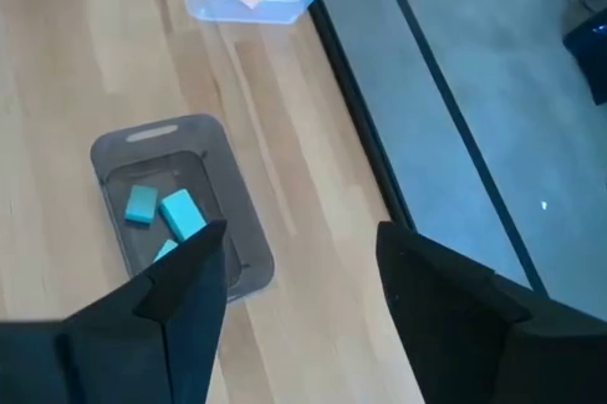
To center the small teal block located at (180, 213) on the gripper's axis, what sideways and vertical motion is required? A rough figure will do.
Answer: The gripper should go 0.10 m to the left and 0.14 m down.
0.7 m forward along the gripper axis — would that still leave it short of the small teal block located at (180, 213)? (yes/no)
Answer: No.
